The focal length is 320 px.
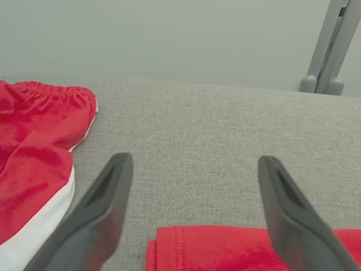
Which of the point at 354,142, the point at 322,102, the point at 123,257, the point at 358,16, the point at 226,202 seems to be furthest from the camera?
the point at 358,16

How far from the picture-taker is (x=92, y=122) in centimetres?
33.5

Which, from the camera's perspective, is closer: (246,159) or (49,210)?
(49,210)

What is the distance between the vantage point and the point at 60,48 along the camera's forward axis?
0.79 metres

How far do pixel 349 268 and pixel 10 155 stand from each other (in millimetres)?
272

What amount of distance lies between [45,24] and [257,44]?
19.84 inches

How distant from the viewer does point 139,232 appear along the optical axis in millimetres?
227

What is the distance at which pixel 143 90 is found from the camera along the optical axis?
0.41 m

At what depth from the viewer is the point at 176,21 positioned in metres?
0.74

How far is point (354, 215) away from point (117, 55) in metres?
0.67

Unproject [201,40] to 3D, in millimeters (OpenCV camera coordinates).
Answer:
(51, -226, 764)

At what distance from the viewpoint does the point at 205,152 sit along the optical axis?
30.3 cm

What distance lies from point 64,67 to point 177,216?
27.06 inches

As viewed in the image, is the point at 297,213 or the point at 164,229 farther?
the point at 164,229

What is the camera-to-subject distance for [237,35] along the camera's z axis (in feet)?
2.47

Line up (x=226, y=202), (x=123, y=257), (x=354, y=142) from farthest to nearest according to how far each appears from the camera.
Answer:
1. (x=354, y=142)
2. (x=226, y=202)
3. (x=123, y=257)

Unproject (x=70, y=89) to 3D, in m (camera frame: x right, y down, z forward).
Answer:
(-0.118, -0.050, 0.346)

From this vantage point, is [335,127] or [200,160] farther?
[335,127]

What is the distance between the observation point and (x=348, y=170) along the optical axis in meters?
0.29

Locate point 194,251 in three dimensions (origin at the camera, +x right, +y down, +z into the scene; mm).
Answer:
(9, 76, 204)

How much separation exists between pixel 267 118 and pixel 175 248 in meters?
0.21

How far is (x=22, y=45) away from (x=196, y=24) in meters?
0.43

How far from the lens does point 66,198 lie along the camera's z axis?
9.41 inches
